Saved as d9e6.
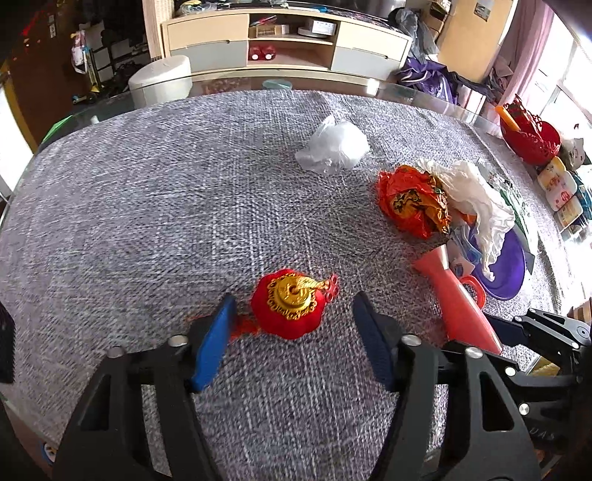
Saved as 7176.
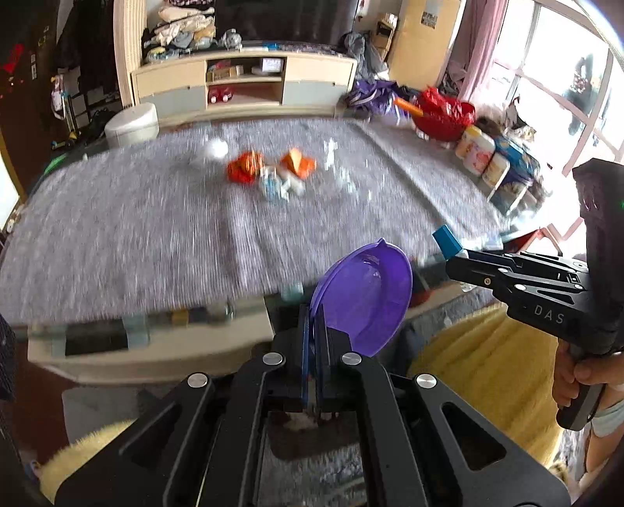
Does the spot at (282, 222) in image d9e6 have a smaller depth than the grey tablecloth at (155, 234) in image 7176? Yes.
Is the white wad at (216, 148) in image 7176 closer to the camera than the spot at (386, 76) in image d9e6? Yes.
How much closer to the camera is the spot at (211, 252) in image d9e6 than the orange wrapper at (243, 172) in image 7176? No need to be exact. 155 millimeters.
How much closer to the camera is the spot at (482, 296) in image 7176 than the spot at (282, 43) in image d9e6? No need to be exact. 321 millimeters.
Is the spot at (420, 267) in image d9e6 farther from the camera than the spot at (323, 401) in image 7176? Yes.
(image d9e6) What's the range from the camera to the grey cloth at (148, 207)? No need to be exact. 149 millimeters.
